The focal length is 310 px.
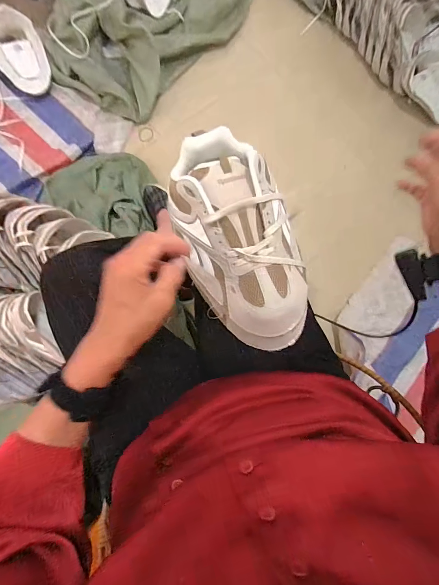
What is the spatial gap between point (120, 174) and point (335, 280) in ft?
2.333

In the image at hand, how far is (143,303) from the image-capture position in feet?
0.924

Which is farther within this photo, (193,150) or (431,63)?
(431,63)

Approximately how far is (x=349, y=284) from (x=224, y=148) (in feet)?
2.014

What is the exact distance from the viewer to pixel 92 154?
99.9cm

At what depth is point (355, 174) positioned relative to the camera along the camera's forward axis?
2.937ft

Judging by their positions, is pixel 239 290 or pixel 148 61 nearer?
pixel 239 290

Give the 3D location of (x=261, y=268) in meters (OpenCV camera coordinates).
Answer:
(0.055, -0.030, 0.395)

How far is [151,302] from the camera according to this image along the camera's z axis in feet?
0.938

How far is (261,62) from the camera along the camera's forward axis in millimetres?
1055

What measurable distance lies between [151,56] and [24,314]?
86.4cm

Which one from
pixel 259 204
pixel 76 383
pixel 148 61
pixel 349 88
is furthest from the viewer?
pixel 148 61

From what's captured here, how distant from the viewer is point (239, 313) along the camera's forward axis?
1.352 feet

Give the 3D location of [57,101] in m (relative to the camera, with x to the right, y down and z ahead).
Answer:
(-0.524, -0.620, 1.083)

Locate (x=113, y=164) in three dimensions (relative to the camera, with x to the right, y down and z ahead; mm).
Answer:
(-309, -374, 953)

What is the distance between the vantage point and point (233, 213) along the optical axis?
1.291ft

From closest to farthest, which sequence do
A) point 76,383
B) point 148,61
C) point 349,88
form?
point 76,383
point 349,88
point 148,61

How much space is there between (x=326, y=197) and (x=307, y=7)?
2.700 feet

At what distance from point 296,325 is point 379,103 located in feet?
2.489

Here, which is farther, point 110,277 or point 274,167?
point 274,167

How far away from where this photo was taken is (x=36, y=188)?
95.3 cm

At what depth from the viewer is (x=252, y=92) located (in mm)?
1025

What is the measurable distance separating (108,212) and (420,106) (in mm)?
1079
